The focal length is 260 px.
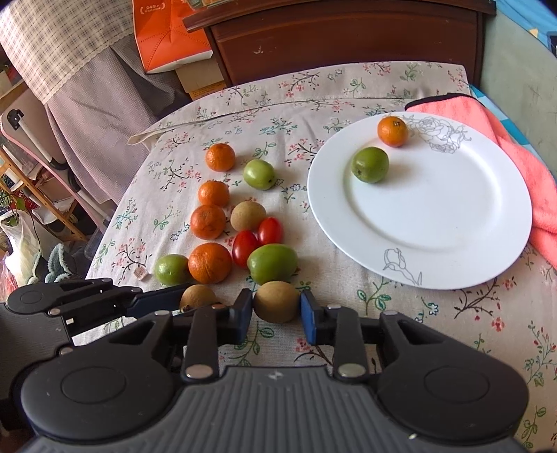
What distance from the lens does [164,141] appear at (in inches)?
14.81

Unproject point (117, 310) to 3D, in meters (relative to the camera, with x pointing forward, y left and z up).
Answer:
(0.144, 0.104, -0.051)

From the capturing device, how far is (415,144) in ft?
0.724

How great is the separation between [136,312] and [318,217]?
0.480 feet

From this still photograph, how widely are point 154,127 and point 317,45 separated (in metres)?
0.308

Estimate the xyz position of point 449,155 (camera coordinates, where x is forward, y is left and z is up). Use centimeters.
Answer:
(20.0, -16.9, 7.6)

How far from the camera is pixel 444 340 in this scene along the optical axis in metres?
0.062

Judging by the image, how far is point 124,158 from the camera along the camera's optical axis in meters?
0.539

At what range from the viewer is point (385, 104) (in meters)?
0.296

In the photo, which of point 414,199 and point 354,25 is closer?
point 414,199

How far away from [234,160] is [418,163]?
0.189 m

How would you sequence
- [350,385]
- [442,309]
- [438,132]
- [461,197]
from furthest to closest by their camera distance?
[438,132]
[461,197]
[442,309]
[350,385]

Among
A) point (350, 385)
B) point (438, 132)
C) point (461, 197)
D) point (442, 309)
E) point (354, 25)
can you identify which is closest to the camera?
point (350, 385)

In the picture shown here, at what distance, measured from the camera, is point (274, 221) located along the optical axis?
0.656ft

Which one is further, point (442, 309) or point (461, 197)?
point (461, 197)

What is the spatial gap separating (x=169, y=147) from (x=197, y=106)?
0.296 feet

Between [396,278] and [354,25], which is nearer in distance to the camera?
[396,278]

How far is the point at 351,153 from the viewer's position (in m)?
0.232

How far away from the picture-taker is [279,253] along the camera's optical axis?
17.1 centimetres

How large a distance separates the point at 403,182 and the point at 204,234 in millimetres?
176

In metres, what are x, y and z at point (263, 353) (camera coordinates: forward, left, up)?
(0.157, 0.007, -0.077)

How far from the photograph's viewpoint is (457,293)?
0.142 meters

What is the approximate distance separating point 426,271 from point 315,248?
8.3cm
